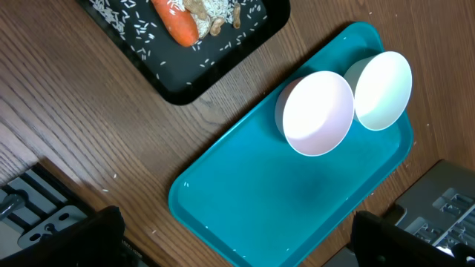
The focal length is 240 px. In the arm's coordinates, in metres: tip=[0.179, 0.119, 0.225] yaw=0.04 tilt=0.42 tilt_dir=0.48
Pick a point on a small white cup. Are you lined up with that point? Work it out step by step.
Small white cup: at (378, 76)
Where the gripper would land: (168, 111)
Offset right in the image ≈ 0.329 m
Offset up in the image ≈ 0.042 m
Image right, in the arm's axes = (cos(yaw), sin(yaw)) = (cos(0.04), sin(0.04)) = (0.999, 0.040)
Image up, in the arm's axes = (-sin(yaw), cos(yaw)) = (-0.040, 0.999)
Move = offset right · image right + offset up · image up = 0.329 · (0.999, 0.040) + 0.042 · (-0.040, 0.999) = (0.327, 0.055) m
Target = tip + move = (0.179, 0.119) + (0.327, 0.055) = (0.506, 0.174) m
Length of the move = √(0.327² + 0.055²) = 0.332 m
Lined up (within 0.02 m)? 0.332 ≥ 0.02, so no
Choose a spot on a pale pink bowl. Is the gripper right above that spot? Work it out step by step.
Pale pink bowl: at (314, 107)
Where the gripper would land: (168, 111)
Offset right in the image ≈ 0.213 m
Offset up in the image ≈ -0.004 m
Image right, in the arm's axes = (cos(yaw), sin(yaw)) = (cos(0.04), sin(0.04)) = (0.999, 0.040)
Image up, in the arm's axes = (-sin(yaw), cos(yaw)) = (-0.040, 0.999)
Move = offset right · image right + offset up · image up = 0.213 · (0.999, 0.040) + (-0.004) · (-0.040, 0.999) = (0.213, 0.005) m
Target = tip + move = (0.179, 0.119) + (0.213, 0.005) = (0.392, 0.124) m
Length of the move = √(0.213² + 0.005²) = 0.213 m
Lined up (within 0.02 m)? 0.213 ≥ 0.02, so no
